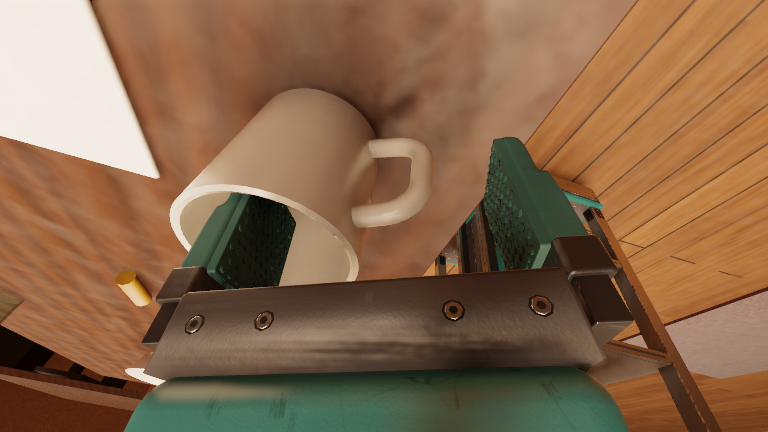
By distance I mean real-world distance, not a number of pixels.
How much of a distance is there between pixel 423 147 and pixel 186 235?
124 mm

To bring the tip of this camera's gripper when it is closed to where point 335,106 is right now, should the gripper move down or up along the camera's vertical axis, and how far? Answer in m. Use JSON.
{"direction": "up", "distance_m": 0.048}

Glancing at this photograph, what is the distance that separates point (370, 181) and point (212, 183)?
7.9 cm

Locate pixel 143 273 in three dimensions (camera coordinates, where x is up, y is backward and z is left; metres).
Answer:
(-0.079, -0.389, 0.329)

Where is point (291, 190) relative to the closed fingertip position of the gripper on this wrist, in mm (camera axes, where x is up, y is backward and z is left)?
(-4, 21, 34)

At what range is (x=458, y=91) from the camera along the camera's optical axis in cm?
16.1

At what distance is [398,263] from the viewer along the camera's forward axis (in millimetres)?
295

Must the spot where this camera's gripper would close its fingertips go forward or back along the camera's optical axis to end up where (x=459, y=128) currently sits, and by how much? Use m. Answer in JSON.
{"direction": "forward", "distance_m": 0.047}

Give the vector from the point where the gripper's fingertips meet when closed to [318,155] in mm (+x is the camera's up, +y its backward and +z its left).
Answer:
(14, 2, 28)

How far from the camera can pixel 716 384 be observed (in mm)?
2388

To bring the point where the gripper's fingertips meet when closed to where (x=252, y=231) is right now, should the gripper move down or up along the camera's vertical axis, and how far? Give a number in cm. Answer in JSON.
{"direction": "down", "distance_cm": 1.9}

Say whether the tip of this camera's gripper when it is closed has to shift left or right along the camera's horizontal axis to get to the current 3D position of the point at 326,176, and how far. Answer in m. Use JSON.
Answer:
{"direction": "left", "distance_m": 0.024}

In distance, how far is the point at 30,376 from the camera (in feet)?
5.799

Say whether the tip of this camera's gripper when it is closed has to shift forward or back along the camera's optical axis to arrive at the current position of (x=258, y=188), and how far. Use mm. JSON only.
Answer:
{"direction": "back", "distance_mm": 26}

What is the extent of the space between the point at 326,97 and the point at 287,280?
11.0cm

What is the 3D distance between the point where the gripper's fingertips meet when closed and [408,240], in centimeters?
14.2

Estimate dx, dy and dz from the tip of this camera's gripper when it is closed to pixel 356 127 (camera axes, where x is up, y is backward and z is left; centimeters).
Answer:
(3.7, -3.2, 1.4)

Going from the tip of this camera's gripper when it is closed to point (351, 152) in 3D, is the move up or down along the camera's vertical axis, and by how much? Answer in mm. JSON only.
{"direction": "up", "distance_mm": 20}

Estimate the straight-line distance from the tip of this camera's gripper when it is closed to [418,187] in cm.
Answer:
1.8

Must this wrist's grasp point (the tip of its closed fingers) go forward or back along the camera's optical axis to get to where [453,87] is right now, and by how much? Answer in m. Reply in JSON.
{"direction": "forward", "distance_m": 0.029}
